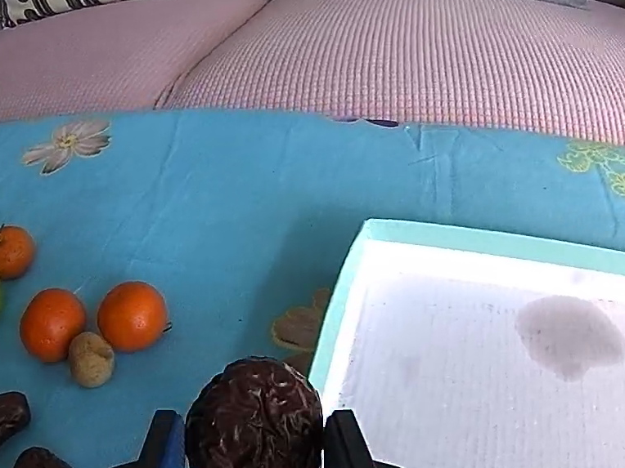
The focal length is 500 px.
**After exchanging the positions of the small orange near <130, 314> and the dark wrinkled fruit near <258, 418>, would the camera see the dark wrinkled fruit near <258, 418> as the more distant of the two?**
yes

**To stop the dark wrinkled fruit near <258, 418> from being pushed sideways into the small orange near <130, 314>, which side of the dark wrinkled fruit near <258, 418> should a stopper go on, right or left, as the camera sees it?**
left

**In a nearest-first ordering of the dark wrinkled fruit near <258, 418> and the small orange near <130, 314> by distance from the camera, would placing the small orange near <130, 314> second be correct or wrong?**
correct

**If a robot told to pick up whichever of the small orange near <130, 314> or the dark wrinkled fruit near <258, 418> is on the left grabbed the wrong one, which did it grab?**
the dark wrinkled fruit

**Treating the image as a 2D array with row 0 at the bottom, is the small orange near <130, 314> in a lower-numbered row than the dark wrinkled fruit near <258, 418>?**
no

